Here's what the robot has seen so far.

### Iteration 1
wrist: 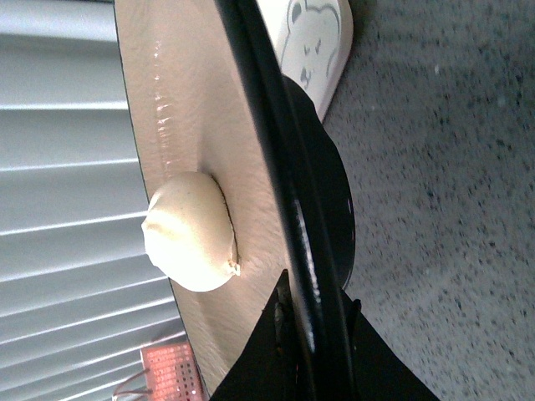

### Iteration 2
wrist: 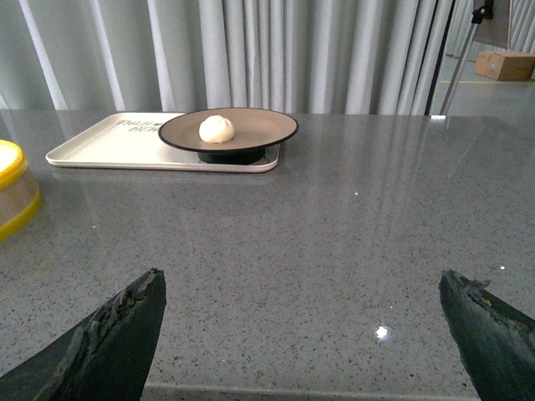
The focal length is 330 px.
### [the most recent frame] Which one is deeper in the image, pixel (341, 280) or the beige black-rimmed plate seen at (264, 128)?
The beige black-rimmed plate seen at (264, 128).

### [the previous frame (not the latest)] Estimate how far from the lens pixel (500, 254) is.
Approx. 145 mm.

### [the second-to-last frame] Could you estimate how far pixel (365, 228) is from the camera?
Approx. 230 mm.

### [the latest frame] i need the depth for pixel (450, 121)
Approx. 728 mm.

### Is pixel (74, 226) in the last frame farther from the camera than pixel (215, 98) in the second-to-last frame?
Yep.

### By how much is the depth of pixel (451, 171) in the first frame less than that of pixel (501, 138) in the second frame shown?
471 mm.

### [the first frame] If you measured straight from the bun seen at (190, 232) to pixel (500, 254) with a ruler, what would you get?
Approx. 139 mm.

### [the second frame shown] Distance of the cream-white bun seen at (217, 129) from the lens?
Approx. 532 mm.

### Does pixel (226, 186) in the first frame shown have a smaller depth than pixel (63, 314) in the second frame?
Yep.

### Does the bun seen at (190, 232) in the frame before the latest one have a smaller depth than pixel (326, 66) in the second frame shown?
Yep.

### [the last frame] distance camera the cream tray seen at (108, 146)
Approx. 601 mm.

